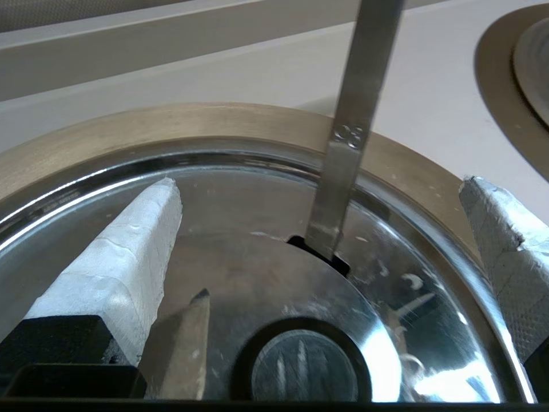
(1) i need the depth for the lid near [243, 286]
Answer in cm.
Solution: 14.9 cm
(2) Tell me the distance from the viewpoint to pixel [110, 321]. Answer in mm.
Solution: 78 mm
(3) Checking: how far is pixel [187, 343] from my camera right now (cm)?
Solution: 13.5 cm
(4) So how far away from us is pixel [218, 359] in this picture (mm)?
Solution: 132 mm
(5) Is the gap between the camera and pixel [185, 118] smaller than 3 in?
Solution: no
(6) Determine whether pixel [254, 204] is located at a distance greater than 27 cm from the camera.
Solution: no
